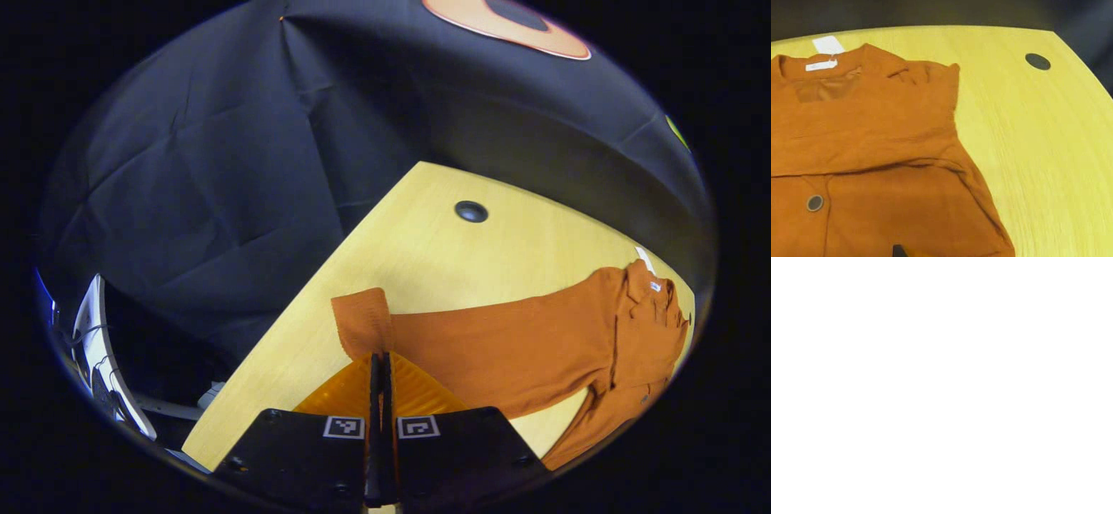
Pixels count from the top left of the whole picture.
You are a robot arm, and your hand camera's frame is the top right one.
- Compute the depth difference, pixel (1001, 9) minus pixel (927, 75). I need it in millimeters. A rough figure will do.
- ~134 mm
- what depth is pixel (913, 196) at
I need it in millimeters. A rough figure will do.
- ~292 mm
- Estimate the camera's range to pixel (839, 135). I need it in millimeters. A rough figure will do.
- ~315 mm
- Roughly how much farther back than pixel (964, 93) is pixel (815, 30)? I need it in millimeters. A rough figure will do.
- ~70 mm
- How far back from the lens is pixel (949, 178)? I need it in millimeters. A rough figure will do.
- ~314 mm
- Distance from pixel (927, 75) to pixel (839, 135)? I need it in millimeters. A rough figure will do.
- ~186 mm
